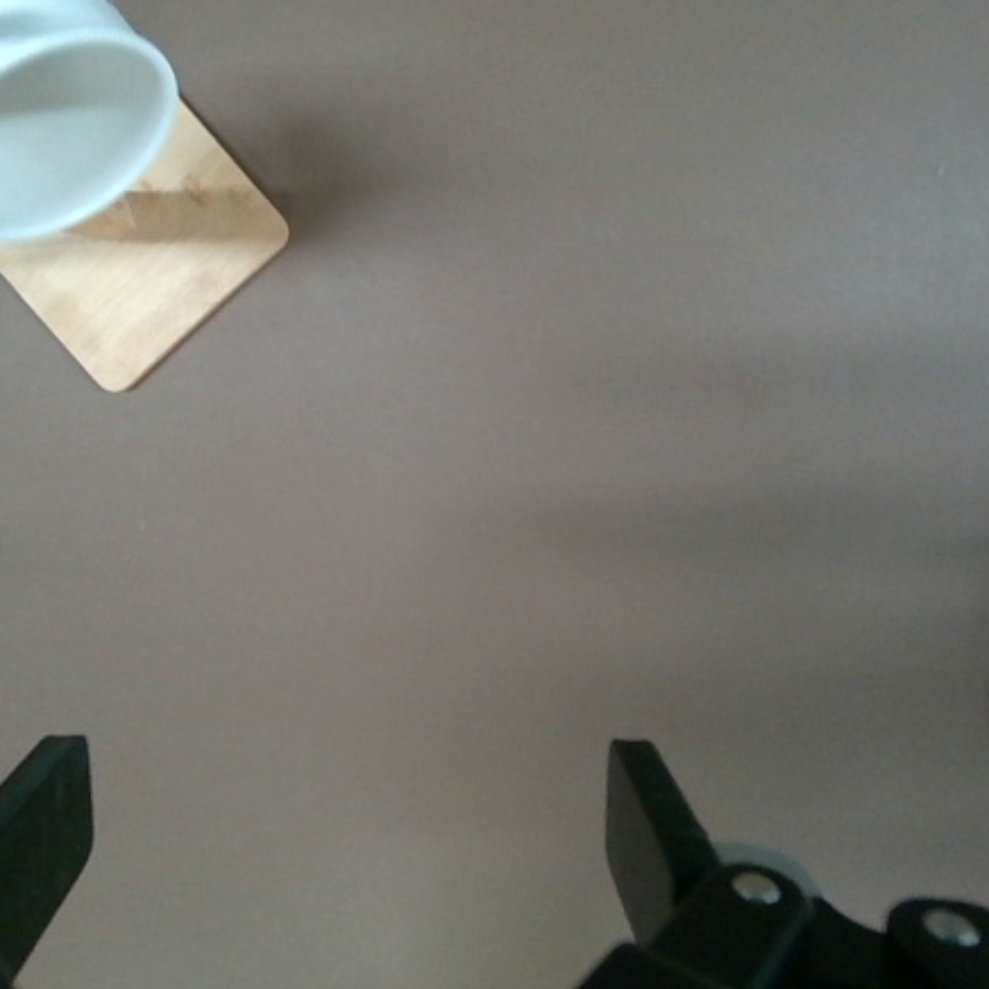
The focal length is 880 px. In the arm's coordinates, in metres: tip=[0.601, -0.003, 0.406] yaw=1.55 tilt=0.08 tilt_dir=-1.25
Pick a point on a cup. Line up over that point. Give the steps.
Cup: pixel (26, 116)
Spot straight below the gripper: (437, 476)
Gap right in the image ≈ -0.121 m
Gap up in the image ≈ 0.160 m
Image right, in the arm's axes = (cos(yaw), sin(yaw)) = (cos(1.55), sin(1.55)) = (0.021, 1.000)
Image up, in the arm's axes = (-sin(yaw), cos(yaw)) = (-1.000, 0.021)
Move = gap right * image right + gap up * image up = -0.121 * (0.021, 1.000) + 0.160 * (-1.000, 0.021) = (-0.163, -0.118) m
New position = tip + move = (0.601, -0.003) + (-0.163, -0.118) = (0.438, -0.121) m
Distance to move = sqrt((-0.163)^2 + (-0.118)^2) = 0.201 m
Lined up before moving (within 0.02 m)? 0.201 >= 0.02, so no
